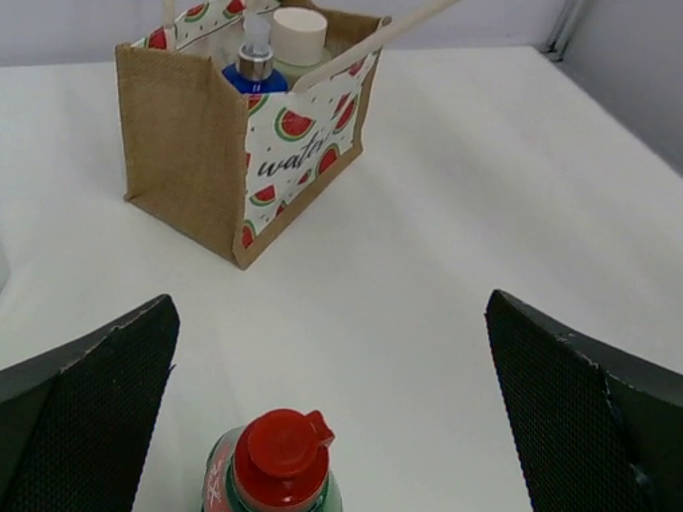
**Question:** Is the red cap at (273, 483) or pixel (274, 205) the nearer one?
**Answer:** The red cap at (273, 483)

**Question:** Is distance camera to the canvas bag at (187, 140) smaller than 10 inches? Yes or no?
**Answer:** No

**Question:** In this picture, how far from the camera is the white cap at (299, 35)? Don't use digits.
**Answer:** Seventeen inches

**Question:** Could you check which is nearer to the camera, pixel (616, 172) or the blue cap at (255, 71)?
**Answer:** The blue cap at (255, 71)

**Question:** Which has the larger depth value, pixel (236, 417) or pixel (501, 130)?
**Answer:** Pixel (501, 130)

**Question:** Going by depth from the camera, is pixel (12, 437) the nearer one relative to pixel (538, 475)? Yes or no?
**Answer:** Yes

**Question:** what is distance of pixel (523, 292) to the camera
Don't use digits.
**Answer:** Nineteen inches

